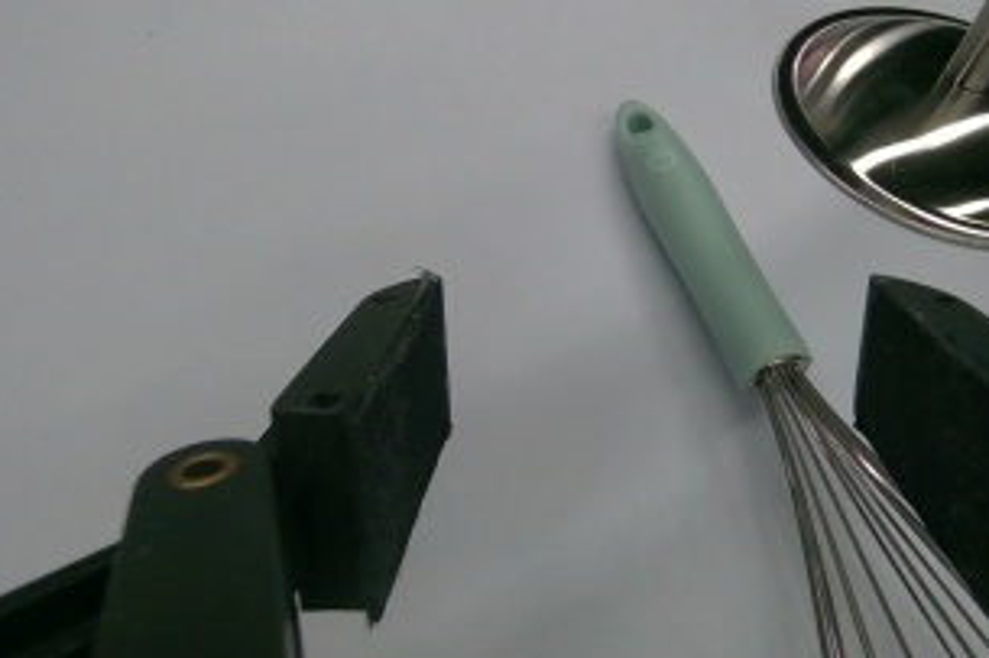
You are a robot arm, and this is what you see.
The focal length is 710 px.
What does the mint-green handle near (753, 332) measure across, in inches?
0.9 in.
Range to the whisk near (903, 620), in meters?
0.180 m.
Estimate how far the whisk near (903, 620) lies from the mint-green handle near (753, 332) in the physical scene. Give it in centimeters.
8.3 cm.
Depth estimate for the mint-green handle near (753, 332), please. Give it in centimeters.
19.7 cm.
